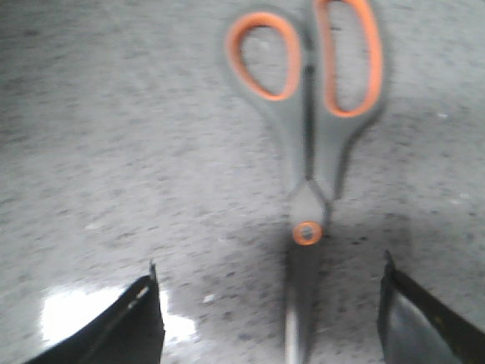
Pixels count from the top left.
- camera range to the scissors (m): 0.191
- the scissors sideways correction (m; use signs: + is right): 0.021
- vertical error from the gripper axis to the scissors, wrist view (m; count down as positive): -0.030
